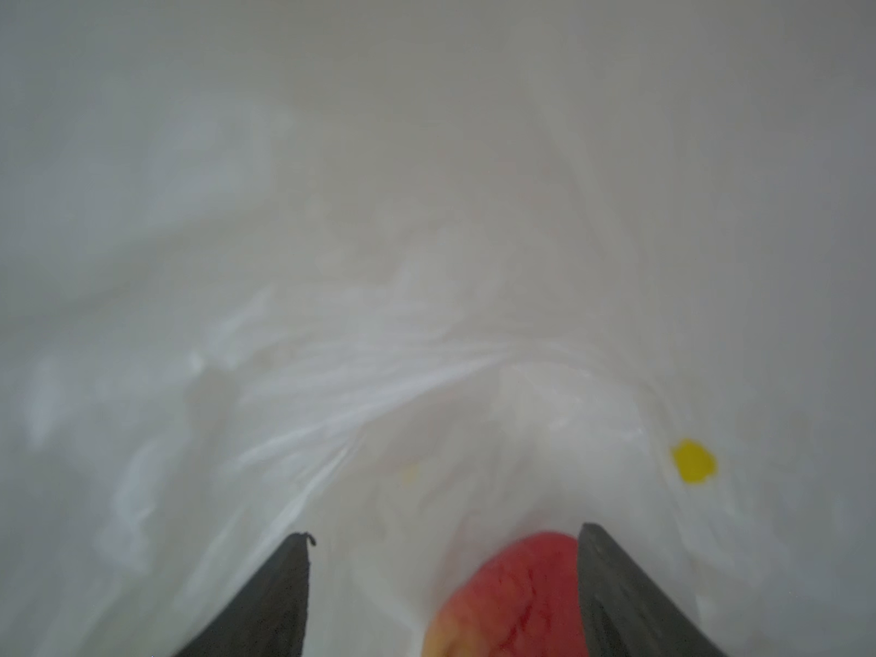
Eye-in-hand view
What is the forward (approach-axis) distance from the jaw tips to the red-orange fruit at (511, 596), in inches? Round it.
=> 1
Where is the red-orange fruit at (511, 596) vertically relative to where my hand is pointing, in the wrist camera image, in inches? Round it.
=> 3 down
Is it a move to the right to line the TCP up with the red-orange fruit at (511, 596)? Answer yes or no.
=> Yes
